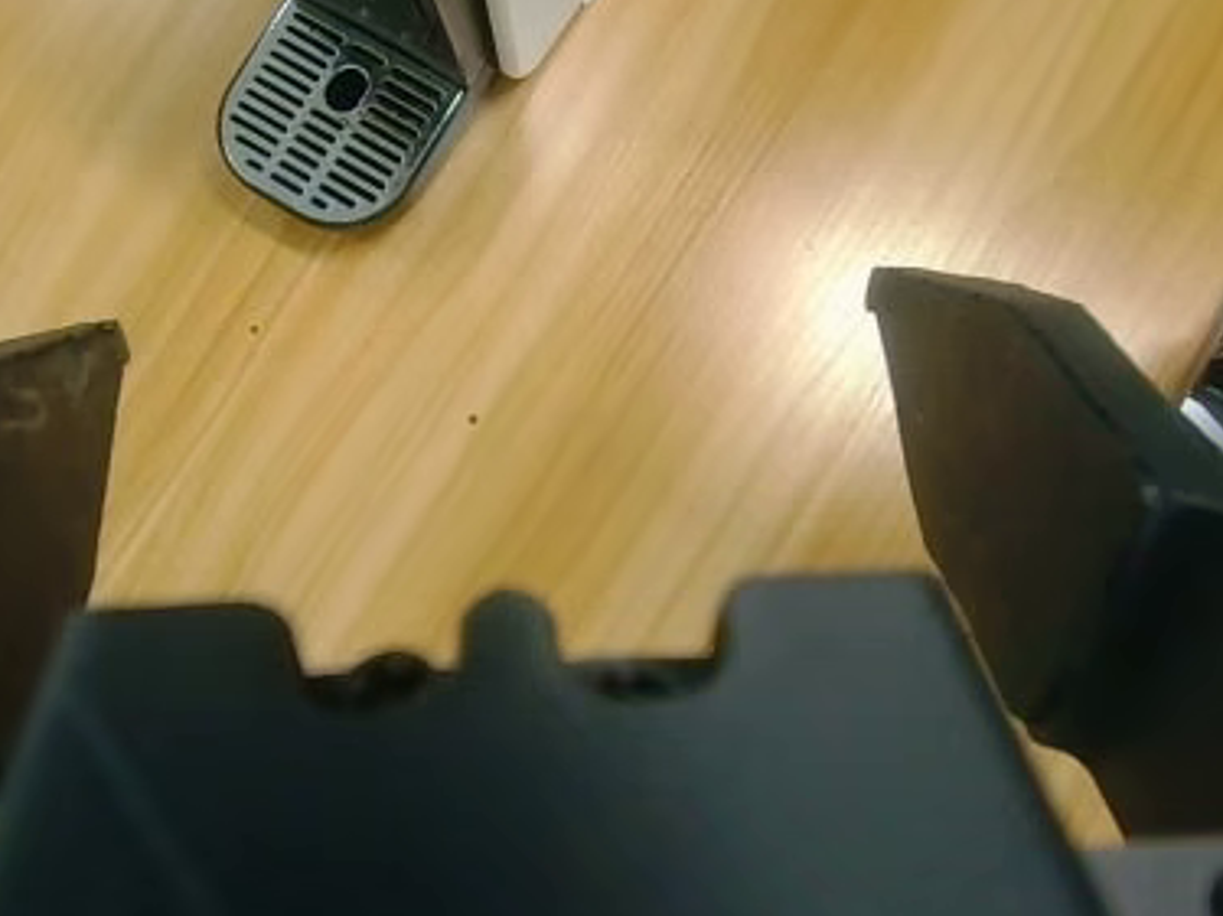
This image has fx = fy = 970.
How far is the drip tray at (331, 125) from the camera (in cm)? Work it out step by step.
True size: about 8.2 cm
Opposite edges: (240, 76), (423, 168)
Apparent size = sqrt((423 - 240)^2 + (168 - 76)^2) = 205 px
Depth = focal length * true size / apparent size = 970 * 8.2 / 205 = 38.8 cm
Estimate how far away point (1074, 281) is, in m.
0.36
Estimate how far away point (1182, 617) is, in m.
0.08
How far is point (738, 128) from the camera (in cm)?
38.1
